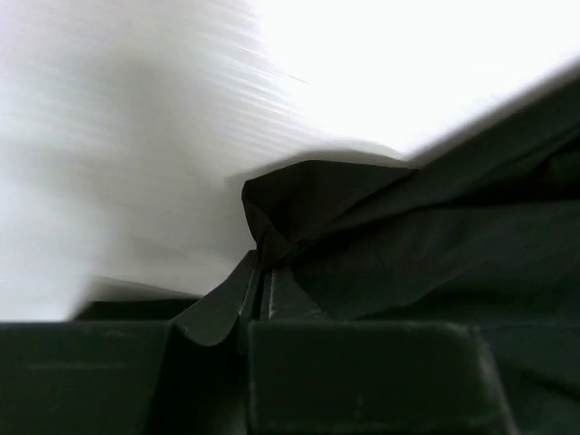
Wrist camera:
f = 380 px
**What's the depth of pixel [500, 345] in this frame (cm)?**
Roughly 18.3 cm.

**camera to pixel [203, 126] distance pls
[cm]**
12.0 cm from the camera.

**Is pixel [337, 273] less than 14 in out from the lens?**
Yes

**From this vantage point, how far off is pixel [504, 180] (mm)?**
132 mm from the camera.

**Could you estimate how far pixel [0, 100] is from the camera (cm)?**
Depth: 10.4 cm.

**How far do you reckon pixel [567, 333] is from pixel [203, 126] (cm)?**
The distance is about 18.9 cm.

